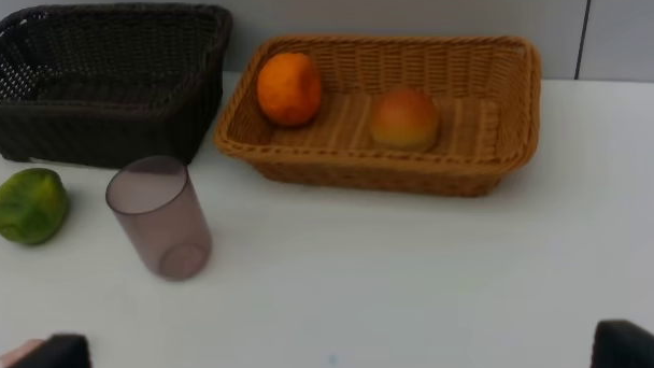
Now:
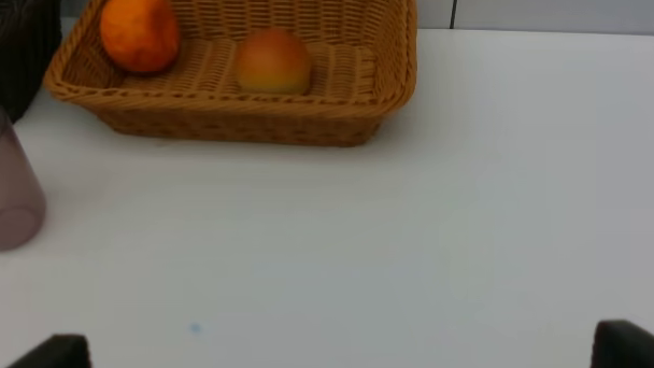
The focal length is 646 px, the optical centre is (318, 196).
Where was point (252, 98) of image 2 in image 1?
[385, 155]
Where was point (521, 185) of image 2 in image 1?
[640, 240]
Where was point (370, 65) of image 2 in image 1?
[495, 118]
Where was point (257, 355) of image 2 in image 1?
out of view
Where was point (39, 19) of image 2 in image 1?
[208, 82]
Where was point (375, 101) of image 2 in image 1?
[498, 160]
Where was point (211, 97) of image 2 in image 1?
[350, 154]
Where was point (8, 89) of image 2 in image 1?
[181, 141]
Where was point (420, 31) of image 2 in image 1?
[543, 85]
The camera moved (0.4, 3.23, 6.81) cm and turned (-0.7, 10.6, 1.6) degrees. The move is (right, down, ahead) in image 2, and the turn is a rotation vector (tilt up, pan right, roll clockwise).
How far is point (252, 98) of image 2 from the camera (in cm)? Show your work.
Same point in image 1: (385, 155)
Lens distortion: small
With the camera's turn undone = (385, 155) rotated by (0.7, -10.6, -1.6) degrees = (264, 147)
Parallax in y = 147 - 98 = 49 px
Pixels from centre = 147 - 196 = -49 px
Depth = (focal length × move down - pixels from centre × move ahead) / parallax = (646 × 3.23 - (-49) × 6.81) / 49 = (2086.58 - (-333.69)) / 49 = 2420.27 / 49 = 49.4 cm
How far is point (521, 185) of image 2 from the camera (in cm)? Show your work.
Same point in image 1: (640, 240)
Lens distortion: small
With the camera's turn undone = (640, 240) rotated by (0.7, -10.6, -1.6) degrees = (503, 222)
Parallax in y = 222 - 185 = 37 px
Pixels from centre = 222 - 196 = 26 px
Depth = (focal length × move down - pixels from centre × move ahead) / parallax = (646 × 3.23 - 26 × 6.81) / 37 = (2086.58 - 177.06) / 37 = 1909.52 / 37 = 51.6 cm
